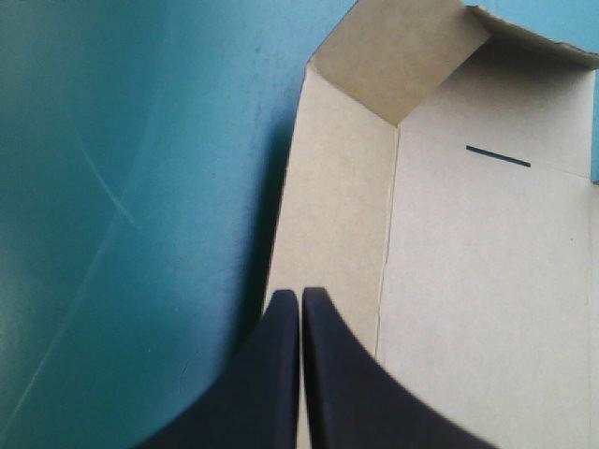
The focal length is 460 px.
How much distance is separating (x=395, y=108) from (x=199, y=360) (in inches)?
8.61

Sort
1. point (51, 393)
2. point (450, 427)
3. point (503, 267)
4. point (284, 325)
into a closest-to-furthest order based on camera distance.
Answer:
point (450, 427) < point (284, 325) < point (51, 393) < point (503, 267)

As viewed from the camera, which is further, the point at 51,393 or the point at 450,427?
the point at 51,393

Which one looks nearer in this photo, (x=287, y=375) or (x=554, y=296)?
(x=287, y=375)

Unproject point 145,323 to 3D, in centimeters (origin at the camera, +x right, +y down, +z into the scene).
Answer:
(-8.7, 7.0, 26.9)

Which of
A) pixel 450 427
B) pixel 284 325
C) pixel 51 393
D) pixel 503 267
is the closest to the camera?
pixel 450 427

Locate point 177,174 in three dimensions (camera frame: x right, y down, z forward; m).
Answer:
(-0.076, -0.017, 0.295)

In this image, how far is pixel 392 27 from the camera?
0.961 ft

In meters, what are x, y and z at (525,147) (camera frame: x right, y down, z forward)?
(0.192, -0.045, 0.390)

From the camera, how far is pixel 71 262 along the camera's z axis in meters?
0.265

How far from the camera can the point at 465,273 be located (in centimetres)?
34.7

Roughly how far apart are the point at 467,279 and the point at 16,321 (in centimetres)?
29.3

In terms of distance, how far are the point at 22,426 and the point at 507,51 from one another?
1.433 feet

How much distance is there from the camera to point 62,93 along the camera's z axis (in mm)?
286

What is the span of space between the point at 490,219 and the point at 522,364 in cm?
10.9

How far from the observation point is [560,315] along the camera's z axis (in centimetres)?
36.5

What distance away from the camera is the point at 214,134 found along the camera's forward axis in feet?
1.015

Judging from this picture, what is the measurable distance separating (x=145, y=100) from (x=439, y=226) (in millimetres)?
227

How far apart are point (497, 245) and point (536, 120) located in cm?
12.1

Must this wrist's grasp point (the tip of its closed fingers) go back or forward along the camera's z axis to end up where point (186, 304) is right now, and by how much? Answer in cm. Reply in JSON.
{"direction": "forward", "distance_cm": 15.7}

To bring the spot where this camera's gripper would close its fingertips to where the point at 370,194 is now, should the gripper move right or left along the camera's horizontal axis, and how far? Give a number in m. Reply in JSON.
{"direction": "right", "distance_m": 0.051}

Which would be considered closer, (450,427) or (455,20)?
(450,427)

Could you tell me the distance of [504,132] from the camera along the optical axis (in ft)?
1.268

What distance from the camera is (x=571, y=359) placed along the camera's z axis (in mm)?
360

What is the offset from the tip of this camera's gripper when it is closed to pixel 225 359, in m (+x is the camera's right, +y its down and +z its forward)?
(-0.044, 0.063, 0.158)

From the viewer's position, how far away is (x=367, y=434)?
0.196 ft

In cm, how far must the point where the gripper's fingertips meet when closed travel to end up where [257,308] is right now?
17.7
